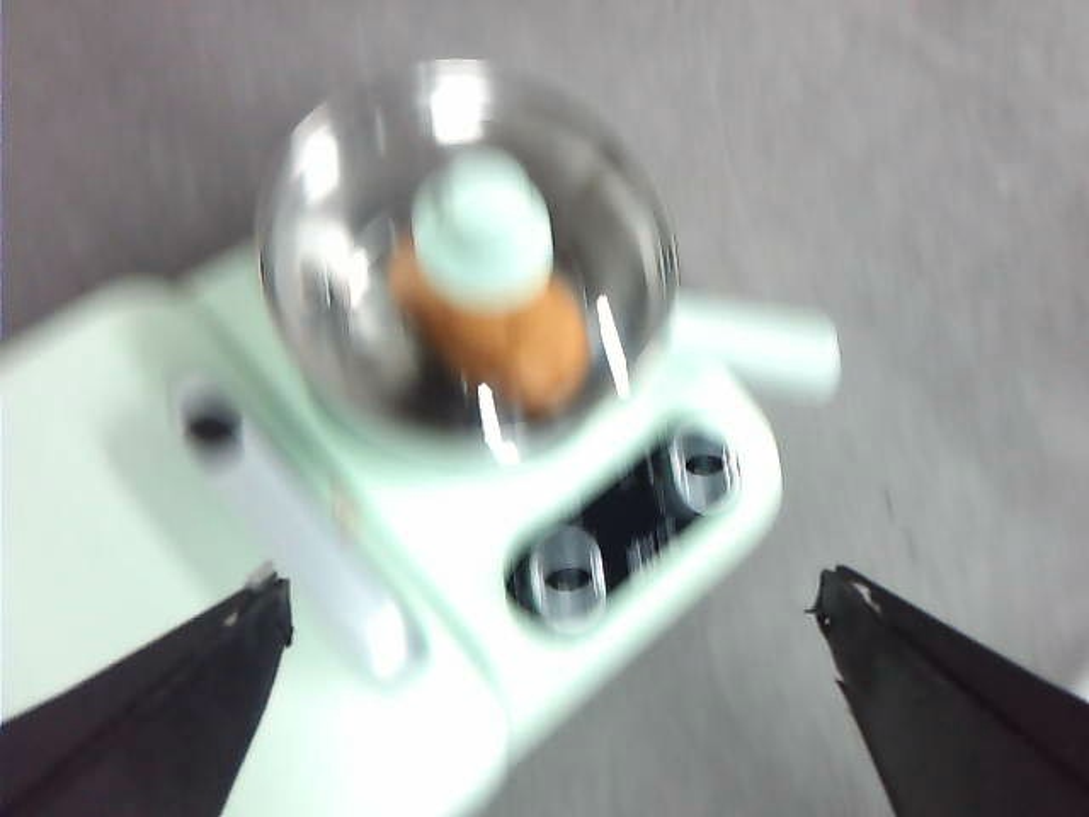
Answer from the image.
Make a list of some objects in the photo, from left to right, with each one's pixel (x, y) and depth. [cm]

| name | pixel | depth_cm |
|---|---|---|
| metal bowl | [332, 210] | 29.2 |
| mint green toy stove | [465, 565] | 34.5 |

